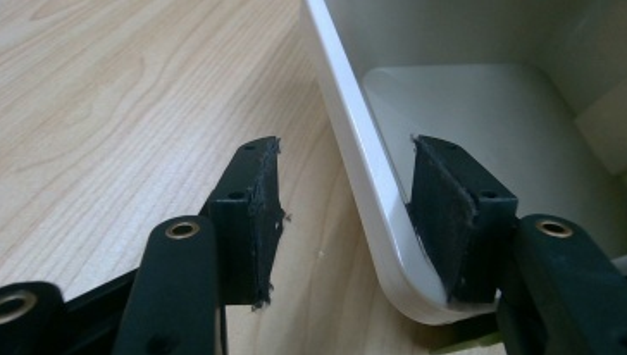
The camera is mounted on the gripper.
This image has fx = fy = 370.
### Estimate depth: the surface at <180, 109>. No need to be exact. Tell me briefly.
The surface at <180, 109> sits about 7 in away.

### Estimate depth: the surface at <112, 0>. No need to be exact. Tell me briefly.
The surface at <112, 0> sits about 8 in away.

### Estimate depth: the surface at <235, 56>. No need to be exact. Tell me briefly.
The surface at <235, 56> sits about 8 in away.

